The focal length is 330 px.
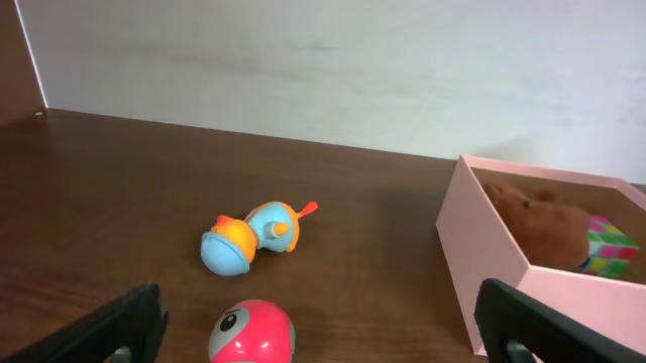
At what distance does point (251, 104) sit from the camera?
607 millimetres

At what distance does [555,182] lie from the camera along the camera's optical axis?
0.38m

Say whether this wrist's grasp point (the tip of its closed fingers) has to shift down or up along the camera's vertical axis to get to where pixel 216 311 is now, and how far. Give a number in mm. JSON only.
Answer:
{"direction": "down", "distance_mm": 79}

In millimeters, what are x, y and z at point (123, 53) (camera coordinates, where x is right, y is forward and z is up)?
(-356, 578, 229)

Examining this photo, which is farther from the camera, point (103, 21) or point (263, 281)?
point (103, 21)

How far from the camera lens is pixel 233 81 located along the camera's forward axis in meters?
0.59

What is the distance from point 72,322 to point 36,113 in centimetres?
53.8

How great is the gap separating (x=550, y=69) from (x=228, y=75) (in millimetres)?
550

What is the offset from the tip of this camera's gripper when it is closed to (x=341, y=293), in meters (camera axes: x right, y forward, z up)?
(0.019, 0.223, -0.075)

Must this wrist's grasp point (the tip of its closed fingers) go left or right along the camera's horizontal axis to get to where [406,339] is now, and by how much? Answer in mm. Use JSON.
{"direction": "right", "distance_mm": 73}

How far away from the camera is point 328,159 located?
57.2cm

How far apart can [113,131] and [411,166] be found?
1.743 ft

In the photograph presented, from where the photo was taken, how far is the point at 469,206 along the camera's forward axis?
0.35 m

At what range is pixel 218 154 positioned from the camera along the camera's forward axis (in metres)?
0.54

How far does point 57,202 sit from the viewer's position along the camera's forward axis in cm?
39.0

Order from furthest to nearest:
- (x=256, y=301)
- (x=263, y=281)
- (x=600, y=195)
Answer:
1. (x=600, y=195)
2. (x=263, y=281)
3. (x=256, y=301)

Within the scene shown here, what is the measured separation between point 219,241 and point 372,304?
0.16 meters

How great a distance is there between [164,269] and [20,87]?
53.3 centimetres

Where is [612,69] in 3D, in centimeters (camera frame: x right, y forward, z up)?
(47.5, 53.4, 18.7)

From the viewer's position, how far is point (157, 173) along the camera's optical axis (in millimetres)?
471

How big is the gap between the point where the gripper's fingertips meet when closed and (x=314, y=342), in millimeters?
202

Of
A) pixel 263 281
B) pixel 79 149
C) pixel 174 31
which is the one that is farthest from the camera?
pixel 174 31

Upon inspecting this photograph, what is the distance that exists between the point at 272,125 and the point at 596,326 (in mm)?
533

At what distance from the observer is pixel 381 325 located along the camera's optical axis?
0.29 m

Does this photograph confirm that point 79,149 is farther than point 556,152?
No

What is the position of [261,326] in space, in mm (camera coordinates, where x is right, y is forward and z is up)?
(-41, 218, -96)
